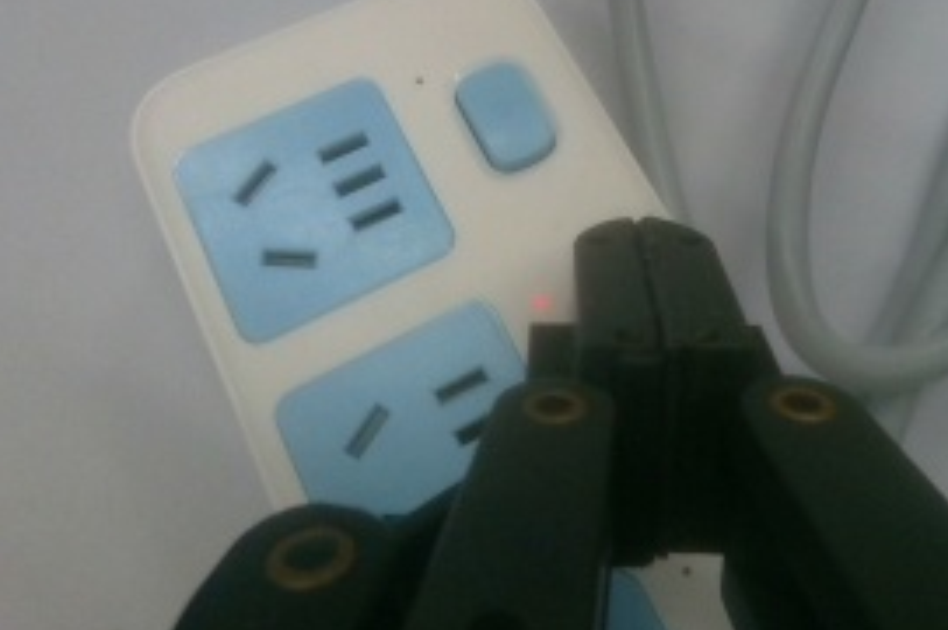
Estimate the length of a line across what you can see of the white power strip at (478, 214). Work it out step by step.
Physical span ≈ 7.0 cm
Endpoints: (204, 327), (628, 153)
Apparent span = sqrt((628 - 204)^2 + (327 - 153)^2) = 458 px
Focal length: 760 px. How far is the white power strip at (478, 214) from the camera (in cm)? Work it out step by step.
Depth = focal length * physical span / apparent span = 760 * 7.0 / 458 = 11.6 cm
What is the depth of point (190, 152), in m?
0.121
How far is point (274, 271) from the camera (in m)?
0.115
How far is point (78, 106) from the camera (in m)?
0.153
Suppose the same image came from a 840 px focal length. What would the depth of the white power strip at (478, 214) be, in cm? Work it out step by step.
Depth = focal length * physical span / apparent span = 840 * 7.0 / 458 = 12.8 cm
